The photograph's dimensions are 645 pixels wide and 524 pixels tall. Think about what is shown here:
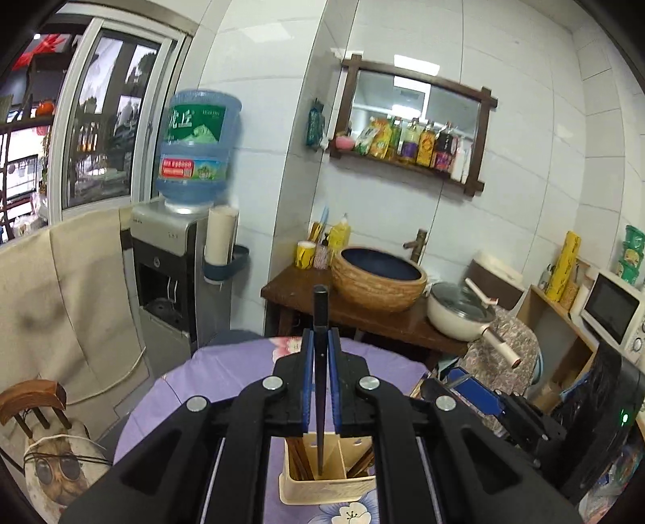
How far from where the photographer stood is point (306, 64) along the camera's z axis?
639 mm

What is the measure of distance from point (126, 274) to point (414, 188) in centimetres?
131.4

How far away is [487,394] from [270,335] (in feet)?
3.424

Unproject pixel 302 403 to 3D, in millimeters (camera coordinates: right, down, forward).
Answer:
(-6, 43, 72)

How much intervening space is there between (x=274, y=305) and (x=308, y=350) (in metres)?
0.958

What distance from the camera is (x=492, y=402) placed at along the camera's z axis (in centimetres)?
13.3

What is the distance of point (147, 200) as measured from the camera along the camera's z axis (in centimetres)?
79.2

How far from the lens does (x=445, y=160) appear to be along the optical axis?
88.0cm

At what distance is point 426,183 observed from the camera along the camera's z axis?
104.6 centimetres

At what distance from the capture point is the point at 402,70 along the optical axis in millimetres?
833

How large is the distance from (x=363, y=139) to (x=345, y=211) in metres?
0.370

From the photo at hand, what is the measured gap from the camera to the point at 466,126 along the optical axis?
0.891 metres

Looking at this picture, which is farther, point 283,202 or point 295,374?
point 283,202

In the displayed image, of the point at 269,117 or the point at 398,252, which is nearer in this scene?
the point at 269,117

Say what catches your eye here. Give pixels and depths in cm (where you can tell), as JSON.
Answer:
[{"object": "single black chopstick", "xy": [321, 323]}, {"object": "purple floral tablecloth", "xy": [226, 375], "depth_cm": 47.7}, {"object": "cream utensil holder", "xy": [323, 490]}]

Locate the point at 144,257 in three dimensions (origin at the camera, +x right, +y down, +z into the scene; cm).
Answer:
(-64.4, -5.4, 72.7)

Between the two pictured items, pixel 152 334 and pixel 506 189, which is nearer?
pixel 152 334

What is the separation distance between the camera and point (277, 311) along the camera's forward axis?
1.059 metres
